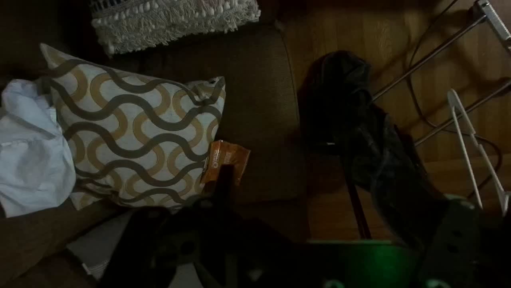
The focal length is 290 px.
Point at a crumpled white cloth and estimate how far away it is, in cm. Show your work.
Location: (31, 148)
Opposite edges: (38, 85), (38, 210)
Apparent size = 210 - 85 = 125 px
True size ≈ 32.6 cm
Depth = focal length × true size / apparent size = 290 × 32.6 / 125 = 75.6 cm
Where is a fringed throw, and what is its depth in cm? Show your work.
Location: (175, 24)
Opposite edges: (94, 28), (237, 28)
Apparent size = 237 - 94 = 143 px
True size ≈ 39.1 cm
Depth = focal length × true size / apparent size = 290 × 39.1 / 143 = 79.3 cm
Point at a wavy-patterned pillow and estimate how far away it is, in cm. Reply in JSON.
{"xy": [135, 136], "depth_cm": 76.4}
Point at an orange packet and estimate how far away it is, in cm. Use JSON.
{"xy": [233, 154], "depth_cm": 89.2}
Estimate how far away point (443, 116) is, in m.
1.218
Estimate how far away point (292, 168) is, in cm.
92.1
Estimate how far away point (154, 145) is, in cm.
78.6
